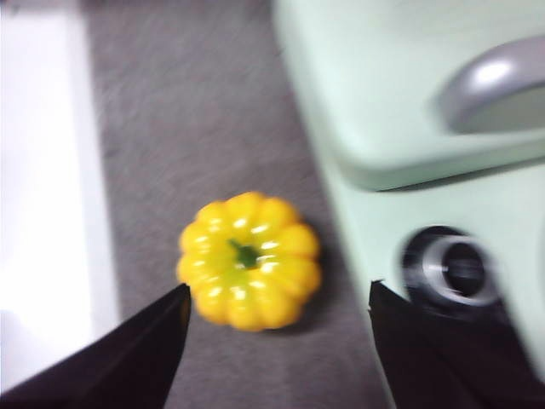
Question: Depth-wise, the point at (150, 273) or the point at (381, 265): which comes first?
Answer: point at (381, 265)

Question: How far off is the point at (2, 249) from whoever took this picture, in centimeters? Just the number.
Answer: 25.8

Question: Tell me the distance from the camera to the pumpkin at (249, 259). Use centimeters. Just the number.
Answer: 21.4

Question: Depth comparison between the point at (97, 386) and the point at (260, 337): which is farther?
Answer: point at (260, 337)

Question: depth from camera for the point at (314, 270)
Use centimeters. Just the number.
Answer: 21.8

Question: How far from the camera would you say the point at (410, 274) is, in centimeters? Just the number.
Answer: 19.4

